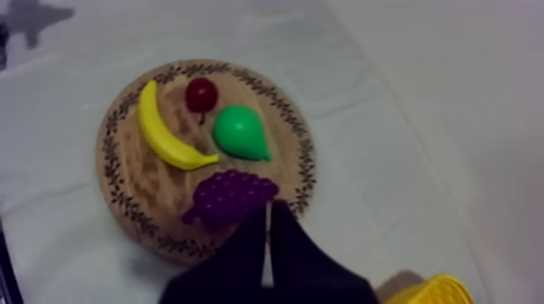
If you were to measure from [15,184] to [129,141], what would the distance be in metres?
0.178

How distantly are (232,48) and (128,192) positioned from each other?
286 millimetres

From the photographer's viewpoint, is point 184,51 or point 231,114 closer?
point 231,114

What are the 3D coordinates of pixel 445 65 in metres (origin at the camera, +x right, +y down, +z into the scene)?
(0.276, -0.146, 0.461)

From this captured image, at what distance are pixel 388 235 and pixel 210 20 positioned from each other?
46.6 cm

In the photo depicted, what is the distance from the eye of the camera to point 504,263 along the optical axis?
0.447m

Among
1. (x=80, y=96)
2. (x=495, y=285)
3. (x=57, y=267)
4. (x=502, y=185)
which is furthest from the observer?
(x=495, y=285)

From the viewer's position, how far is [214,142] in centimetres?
42.5

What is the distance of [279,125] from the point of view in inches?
18.20

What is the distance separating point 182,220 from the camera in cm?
36.8

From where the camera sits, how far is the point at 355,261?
424 millimetres

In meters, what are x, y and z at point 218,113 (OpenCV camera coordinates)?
(-0.090, -0.056, 0.443)

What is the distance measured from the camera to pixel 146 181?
372mm

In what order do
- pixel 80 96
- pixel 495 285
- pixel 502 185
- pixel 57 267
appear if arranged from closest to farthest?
pixel 57 267 → pixel 80 96 → pixel 502 185 → pixel 495 285

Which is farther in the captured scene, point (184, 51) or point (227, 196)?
point (184, 51)

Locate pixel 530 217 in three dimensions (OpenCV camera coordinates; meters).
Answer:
(0.414, 0.106, 0.393)

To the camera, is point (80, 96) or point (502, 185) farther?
point (502, 185)

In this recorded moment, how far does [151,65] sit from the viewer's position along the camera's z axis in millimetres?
440

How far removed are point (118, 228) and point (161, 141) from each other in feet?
0.398

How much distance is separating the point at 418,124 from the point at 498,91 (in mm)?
176

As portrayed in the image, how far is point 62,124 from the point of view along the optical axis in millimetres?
360

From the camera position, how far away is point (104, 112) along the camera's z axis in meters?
0.389

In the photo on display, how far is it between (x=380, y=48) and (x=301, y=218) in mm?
364
